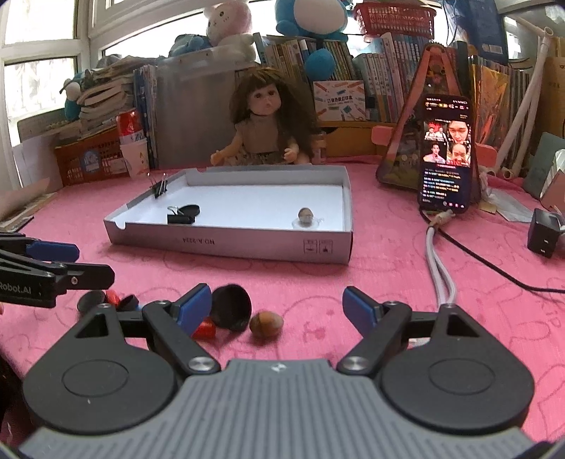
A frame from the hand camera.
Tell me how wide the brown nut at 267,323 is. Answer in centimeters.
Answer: 2.3 centimeters.
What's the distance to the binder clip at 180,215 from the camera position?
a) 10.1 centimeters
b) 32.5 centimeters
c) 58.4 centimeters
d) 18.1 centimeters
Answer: b) 32.5 centimeters
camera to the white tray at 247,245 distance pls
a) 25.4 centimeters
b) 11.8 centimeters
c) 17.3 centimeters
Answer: a) 25.4 centimeters
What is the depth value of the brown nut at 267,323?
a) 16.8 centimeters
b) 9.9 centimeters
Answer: a) 16.8 centimeters
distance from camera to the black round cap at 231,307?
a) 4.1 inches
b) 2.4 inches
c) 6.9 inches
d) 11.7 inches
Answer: c) 6.9 inches
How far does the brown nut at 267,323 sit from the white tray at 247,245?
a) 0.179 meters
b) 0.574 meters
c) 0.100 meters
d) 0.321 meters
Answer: c) 0.100 meters
